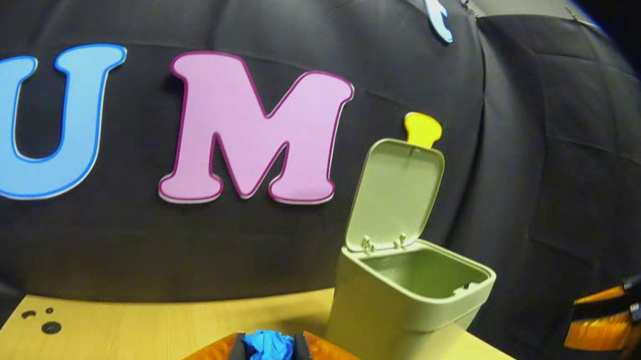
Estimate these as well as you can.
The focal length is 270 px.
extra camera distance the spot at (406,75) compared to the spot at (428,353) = 14.4 inches
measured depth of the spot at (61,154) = 10.4 inches
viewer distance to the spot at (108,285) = 15.0 inches
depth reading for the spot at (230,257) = 19.6 inches
